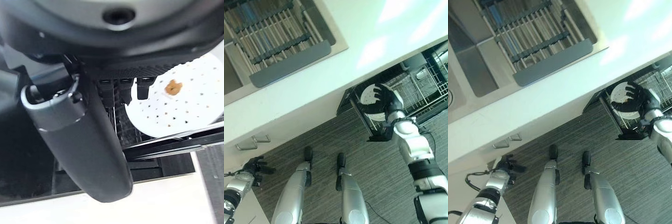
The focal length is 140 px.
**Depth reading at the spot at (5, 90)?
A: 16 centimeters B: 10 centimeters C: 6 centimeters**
A

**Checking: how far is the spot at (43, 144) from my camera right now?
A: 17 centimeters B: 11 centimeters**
A

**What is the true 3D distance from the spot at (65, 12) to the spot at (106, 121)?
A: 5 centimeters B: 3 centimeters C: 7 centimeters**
A

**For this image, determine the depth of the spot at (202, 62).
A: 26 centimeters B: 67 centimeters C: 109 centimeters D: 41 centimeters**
A

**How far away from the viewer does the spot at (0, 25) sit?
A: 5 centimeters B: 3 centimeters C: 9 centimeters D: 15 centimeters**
A

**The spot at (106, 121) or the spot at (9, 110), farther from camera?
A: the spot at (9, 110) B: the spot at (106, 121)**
A

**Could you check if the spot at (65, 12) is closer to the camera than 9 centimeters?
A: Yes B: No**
A

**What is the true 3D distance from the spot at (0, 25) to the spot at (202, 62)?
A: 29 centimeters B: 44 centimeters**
A

